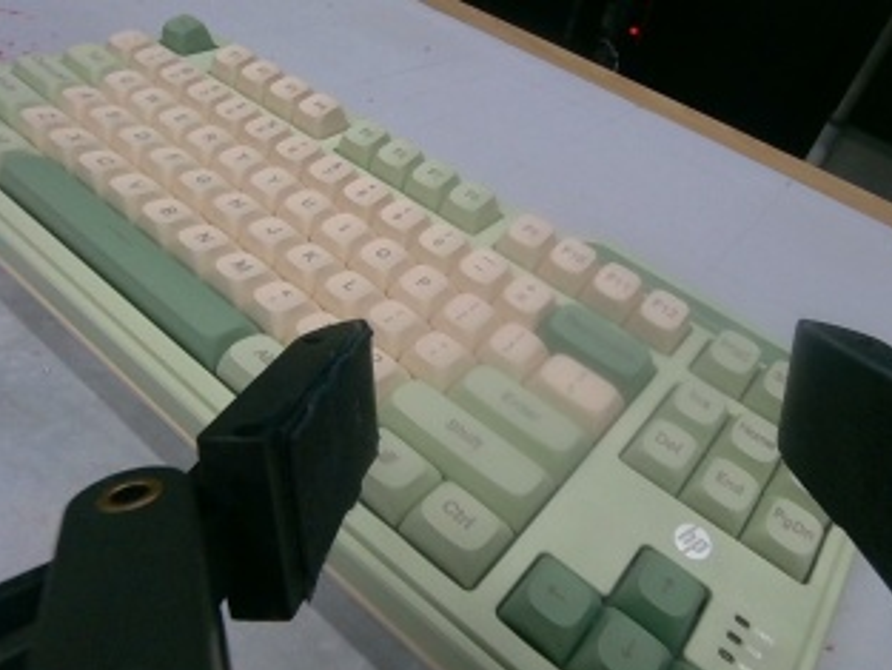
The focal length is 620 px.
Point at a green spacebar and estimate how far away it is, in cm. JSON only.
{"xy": [189, 309], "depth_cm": 17.8}
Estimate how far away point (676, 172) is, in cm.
38.1
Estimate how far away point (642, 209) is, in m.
0.34
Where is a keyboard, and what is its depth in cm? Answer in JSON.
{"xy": [591, 540], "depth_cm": 15.7}
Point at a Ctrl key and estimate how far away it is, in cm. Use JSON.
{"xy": [451, 528], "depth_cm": 14.6}
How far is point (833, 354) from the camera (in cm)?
8.7
